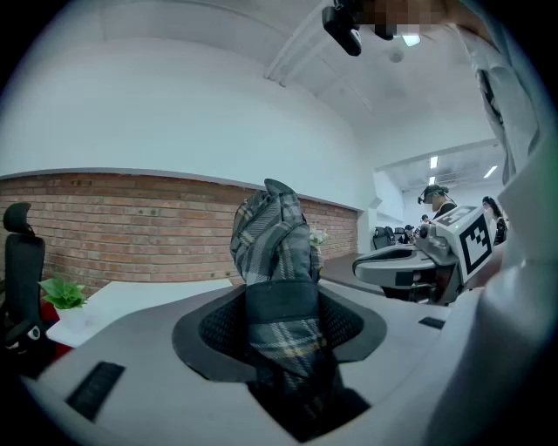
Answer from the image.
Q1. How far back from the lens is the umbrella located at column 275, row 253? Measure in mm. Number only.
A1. 85

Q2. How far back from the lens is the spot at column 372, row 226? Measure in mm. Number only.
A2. 2119

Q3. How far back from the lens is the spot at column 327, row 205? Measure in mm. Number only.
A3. 1702

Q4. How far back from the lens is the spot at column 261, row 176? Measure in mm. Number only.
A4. 1001

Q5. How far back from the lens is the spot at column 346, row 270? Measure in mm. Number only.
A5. 1163

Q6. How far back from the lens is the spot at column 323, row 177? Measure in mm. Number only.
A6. 1442

